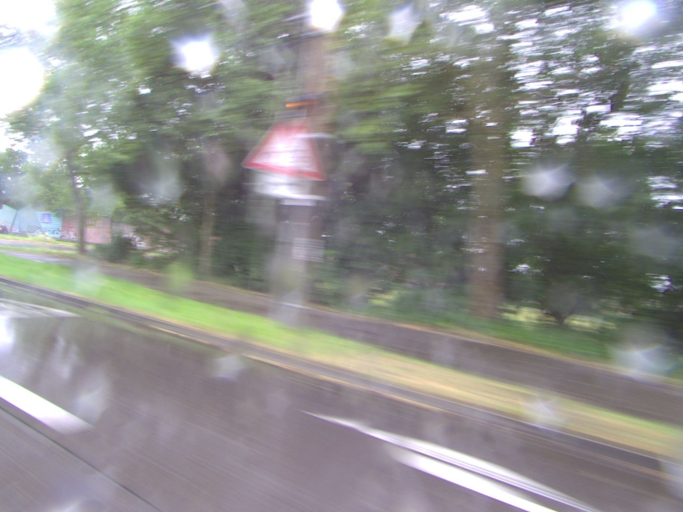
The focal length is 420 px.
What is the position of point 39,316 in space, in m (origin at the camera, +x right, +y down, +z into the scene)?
(-5.42, 1.05, 7.32)

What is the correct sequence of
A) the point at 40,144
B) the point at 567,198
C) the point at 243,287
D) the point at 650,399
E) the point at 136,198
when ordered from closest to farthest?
the point at 650,399
the point at 567,198
the point at 243,287
the point at 136,198
the point at 40,144

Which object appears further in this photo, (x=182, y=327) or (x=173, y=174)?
(x=173, y=174)

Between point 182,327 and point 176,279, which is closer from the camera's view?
point 182,327

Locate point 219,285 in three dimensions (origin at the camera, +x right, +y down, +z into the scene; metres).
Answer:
(-5.17, 1.18, 17.55)

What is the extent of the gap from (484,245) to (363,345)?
473cm

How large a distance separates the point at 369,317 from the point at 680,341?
10421 millimetres

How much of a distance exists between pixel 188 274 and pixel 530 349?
14.7m

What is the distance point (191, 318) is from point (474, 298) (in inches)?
303

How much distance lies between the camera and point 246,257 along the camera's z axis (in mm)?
16663

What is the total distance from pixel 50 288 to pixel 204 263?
8364 mm

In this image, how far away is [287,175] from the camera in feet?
26.1

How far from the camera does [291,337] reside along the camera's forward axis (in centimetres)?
780

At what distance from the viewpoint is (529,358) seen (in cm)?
934

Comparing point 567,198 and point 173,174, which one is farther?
point 173,174

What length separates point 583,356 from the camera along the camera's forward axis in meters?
9.50

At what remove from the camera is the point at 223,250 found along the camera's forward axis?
58.7 ft

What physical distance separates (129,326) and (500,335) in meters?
8.57

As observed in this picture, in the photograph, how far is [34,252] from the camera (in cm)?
2734

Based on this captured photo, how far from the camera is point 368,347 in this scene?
8170 mm

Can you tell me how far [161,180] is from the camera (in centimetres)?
2004

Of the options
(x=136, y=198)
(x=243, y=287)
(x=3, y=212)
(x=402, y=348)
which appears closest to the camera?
(x=402, y=348)

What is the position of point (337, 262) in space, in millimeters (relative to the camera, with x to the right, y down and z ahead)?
(-163, 207, 14013)
